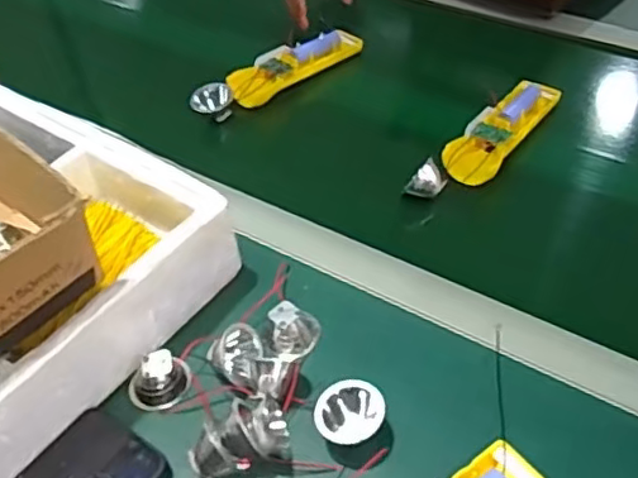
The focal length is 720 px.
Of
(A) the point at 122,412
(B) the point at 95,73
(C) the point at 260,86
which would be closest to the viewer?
(A) the point at 122,412

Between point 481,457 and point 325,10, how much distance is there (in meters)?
0.892

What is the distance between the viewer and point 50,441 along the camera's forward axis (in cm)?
49.2

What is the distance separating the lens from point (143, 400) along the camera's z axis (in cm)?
52.0

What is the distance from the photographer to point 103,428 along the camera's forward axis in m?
0.503

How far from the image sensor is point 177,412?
20.32 inches

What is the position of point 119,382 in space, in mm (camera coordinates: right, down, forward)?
(-143, 103, 523)

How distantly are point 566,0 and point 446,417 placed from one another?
566mm

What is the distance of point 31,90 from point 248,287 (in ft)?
3.479

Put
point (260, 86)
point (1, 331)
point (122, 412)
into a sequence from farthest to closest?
point (260, 86)
point (122, 412)
point (1, 331)

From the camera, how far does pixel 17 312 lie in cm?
44.8

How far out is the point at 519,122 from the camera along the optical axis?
0.677m

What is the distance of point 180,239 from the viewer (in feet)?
1.728

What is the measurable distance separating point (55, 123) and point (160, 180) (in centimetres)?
13.1

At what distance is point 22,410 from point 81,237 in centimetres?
11.5

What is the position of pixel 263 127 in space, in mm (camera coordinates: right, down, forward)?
(-60, -123, 783)

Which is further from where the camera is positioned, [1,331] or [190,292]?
[190,292]

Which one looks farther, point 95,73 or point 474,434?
point 95,73

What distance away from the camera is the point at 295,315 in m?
0.534

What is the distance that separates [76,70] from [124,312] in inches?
40.45

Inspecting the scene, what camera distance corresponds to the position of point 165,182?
56.7 centimetres

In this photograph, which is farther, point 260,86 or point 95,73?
point 95,73

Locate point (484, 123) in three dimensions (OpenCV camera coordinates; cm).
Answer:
(15.7, -11.1, 67.3)
